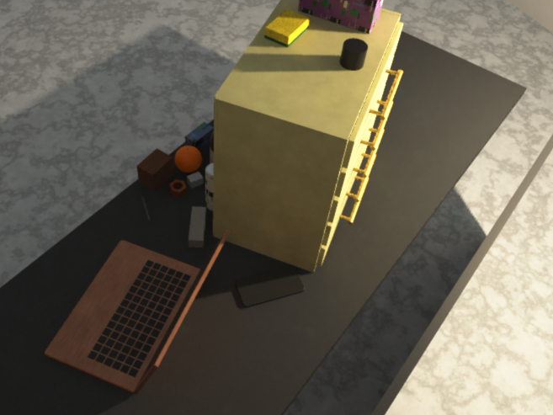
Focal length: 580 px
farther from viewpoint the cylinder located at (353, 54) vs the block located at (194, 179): the block
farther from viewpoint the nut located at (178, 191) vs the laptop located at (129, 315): the nut
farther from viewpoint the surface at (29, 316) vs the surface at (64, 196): the surface at (64, 196)
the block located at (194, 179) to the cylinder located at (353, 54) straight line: 1.8ft
